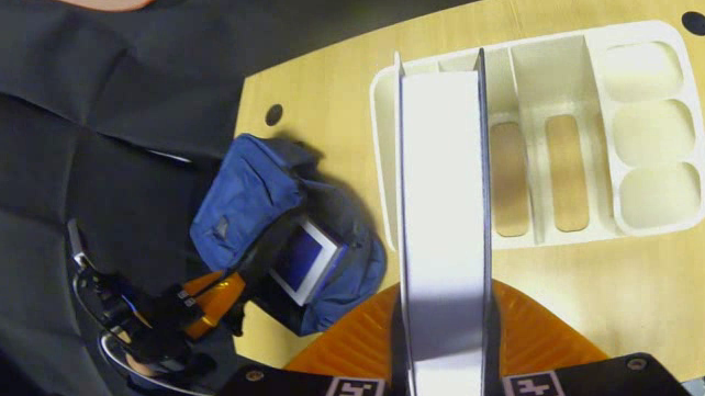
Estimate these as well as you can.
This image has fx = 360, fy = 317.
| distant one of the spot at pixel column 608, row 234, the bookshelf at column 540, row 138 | the bookshelf at column 540, row 138 |
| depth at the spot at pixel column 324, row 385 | 0.081 m |
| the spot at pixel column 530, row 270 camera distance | 0.428 m |
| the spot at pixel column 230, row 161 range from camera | 0.624 m |
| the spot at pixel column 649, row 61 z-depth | 0.222 m |
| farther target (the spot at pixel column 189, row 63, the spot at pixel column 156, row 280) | the spot at pixel column 156, row 280 |
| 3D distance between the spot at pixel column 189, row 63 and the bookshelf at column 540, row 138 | 0.668 m |
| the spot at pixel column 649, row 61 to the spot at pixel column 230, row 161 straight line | 0.650 m |
